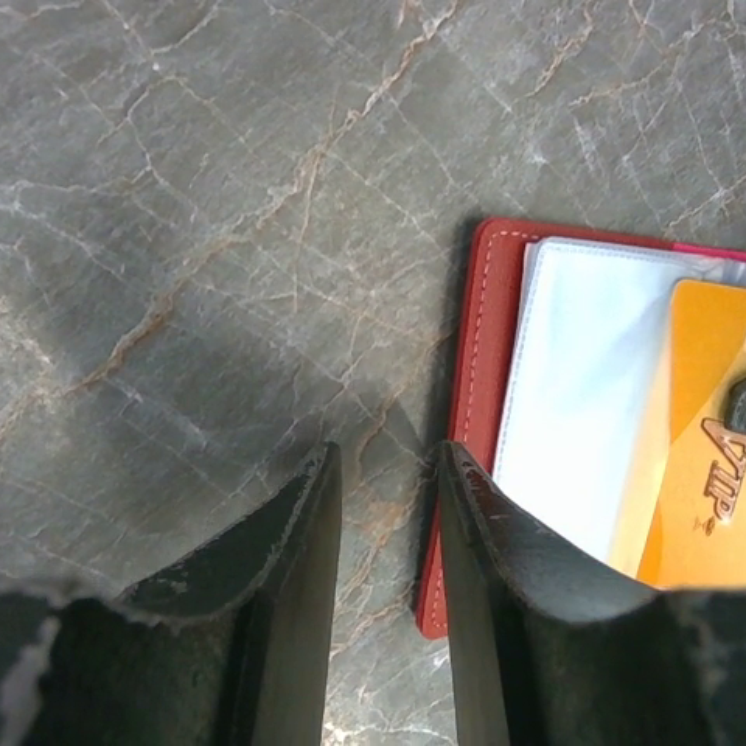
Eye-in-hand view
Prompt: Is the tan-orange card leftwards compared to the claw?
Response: No

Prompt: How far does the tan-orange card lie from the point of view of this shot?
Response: 18.3cm

